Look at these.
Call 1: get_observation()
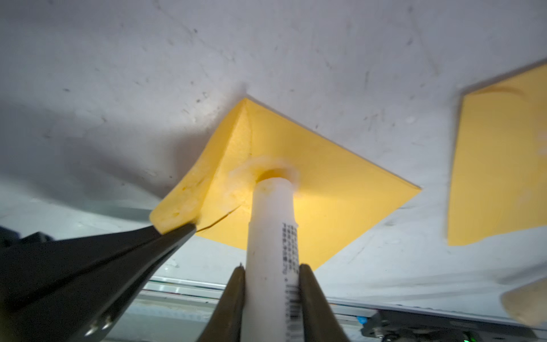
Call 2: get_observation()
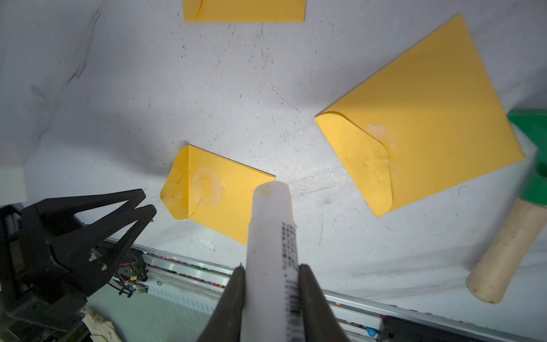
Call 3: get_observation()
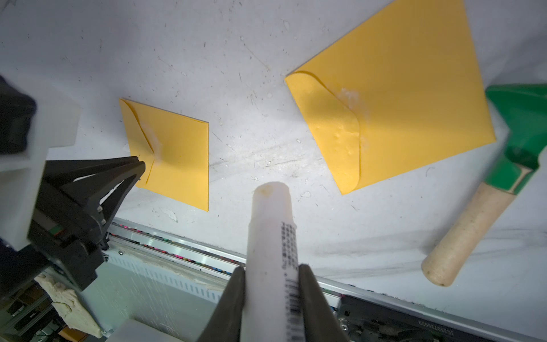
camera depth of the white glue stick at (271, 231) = 8.7 cm.
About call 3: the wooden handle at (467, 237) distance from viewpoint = 14.5 cm.
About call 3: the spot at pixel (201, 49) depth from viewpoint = 16.5 cm.
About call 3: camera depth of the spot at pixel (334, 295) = 24.8 cm.
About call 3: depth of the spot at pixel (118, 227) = 33.4 cm.
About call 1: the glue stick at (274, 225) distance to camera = 9.0 cm.
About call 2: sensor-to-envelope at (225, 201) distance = 24.6 cm.
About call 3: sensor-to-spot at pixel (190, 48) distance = 16.7 cm.
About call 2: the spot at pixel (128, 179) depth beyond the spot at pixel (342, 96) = 12.9 cm.
